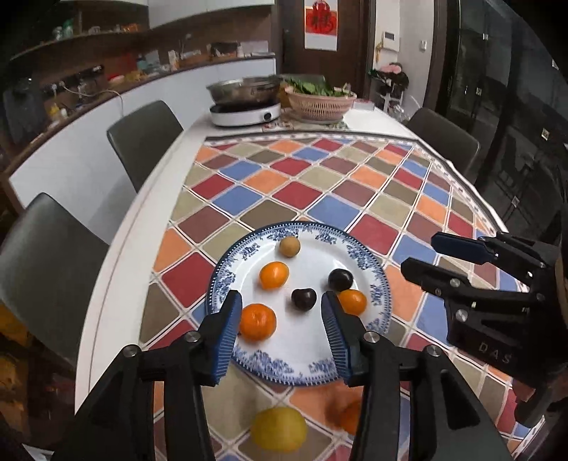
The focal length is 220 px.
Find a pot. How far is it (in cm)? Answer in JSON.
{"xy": [245, 92], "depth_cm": 54.3}
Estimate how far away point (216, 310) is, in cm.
23.0
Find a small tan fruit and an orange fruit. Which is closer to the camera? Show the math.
Small tan fruit: at (289, 246), depth ≈ 27.8 cm
Orange fruit: at (350, 413), depth ≈ 14.2 cm
Depths: 14.2 < 27.8
Closer to the camera: orange fruit
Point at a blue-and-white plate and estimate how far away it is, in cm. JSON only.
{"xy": [380, 284], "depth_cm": 24.8}
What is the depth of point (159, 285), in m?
0.26
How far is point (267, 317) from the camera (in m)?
0.21
